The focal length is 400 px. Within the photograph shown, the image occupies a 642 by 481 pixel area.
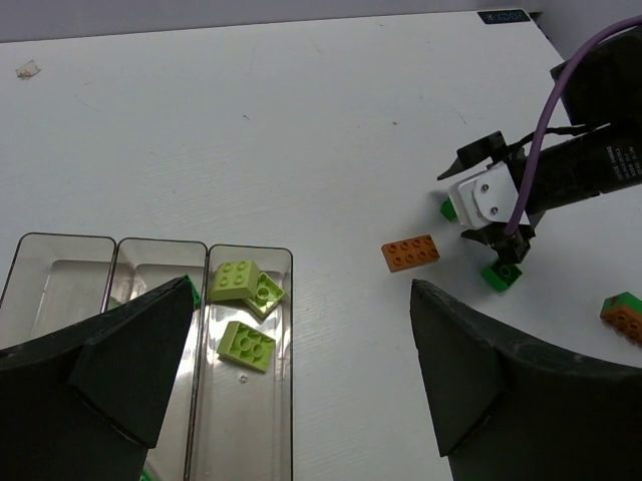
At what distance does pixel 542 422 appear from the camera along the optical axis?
6.4 centimetres

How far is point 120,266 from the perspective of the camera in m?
0.360

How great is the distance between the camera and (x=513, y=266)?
46.0 centimetres

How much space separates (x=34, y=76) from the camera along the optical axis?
47.0 cm

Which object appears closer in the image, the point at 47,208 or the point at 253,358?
the point at 253,358

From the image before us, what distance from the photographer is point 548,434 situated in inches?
2.48

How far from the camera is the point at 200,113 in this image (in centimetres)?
49.3

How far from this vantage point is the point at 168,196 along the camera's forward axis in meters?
0.439

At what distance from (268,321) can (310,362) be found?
2.33 inches

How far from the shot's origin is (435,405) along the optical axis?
0.119m

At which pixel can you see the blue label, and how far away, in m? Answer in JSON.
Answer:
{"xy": [505, 17], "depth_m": 0.721}

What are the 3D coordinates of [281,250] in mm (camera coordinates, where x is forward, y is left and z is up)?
(374, 30, -5)

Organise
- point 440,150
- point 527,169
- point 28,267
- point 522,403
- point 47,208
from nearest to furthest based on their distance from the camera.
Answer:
point 522,403 < point 527,169 < point 28,267 < point 47,208 < point 440,150

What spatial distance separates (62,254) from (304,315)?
245mm

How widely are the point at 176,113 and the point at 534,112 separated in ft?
1.772

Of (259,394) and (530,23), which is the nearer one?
(259,394)

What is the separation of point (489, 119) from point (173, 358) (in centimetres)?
60.2

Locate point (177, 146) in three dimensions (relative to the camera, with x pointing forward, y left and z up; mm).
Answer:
(468, 163, 116)
